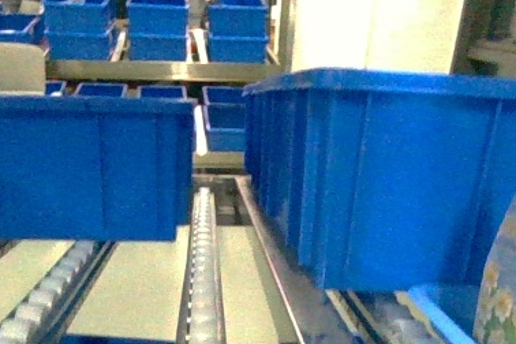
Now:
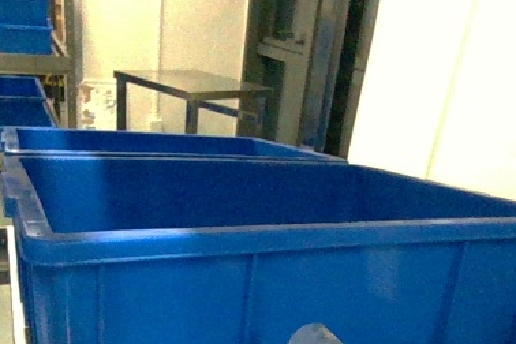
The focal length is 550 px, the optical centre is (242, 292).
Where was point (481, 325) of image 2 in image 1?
out of view
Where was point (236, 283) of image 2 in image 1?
[479, 129]
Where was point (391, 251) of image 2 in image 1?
out of view
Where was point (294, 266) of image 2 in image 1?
out of view
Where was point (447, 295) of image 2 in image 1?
out of view
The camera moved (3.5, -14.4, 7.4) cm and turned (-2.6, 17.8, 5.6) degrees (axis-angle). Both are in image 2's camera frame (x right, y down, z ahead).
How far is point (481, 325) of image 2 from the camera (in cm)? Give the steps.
Match in image 1: out of view, so can't triangulate
Depth ≈ 48.9 cm
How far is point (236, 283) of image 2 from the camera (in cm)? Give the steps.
Match in image 1: (479, 129)
Lens distortion: small
Corrected for the turn = (479, 129) rotated by (2.6, -17.8, -5.6) degrees = (281, 101)
Shift in y = 101 − 283 = -182 px
Pixels from centre = 101 − 292 = -191 px
Depth = (focal length × move down − pixels from centre × move ahead) / shift = (550 × (-14.4) − (-191) × 7.4) / (-182) = (-7920 − (-1413.4)) / (-182) = -6506.6 / (-182) = 35.8 cm
